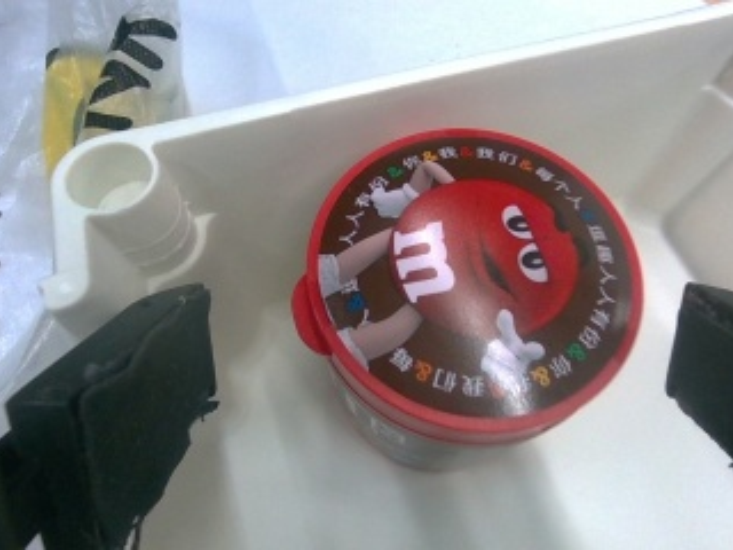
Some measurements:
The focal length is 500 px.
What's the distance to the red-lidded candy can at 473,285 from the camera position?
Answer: 0.088 m
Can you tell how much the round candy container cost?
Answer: No, I can't tell its price from the photo.
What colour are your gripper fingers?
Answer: Black
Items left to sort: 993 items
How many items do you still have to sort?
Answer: 993 items
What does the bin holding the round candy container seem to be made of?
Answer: Hard plastic
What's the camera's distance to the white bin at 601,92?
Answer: 0.129 m
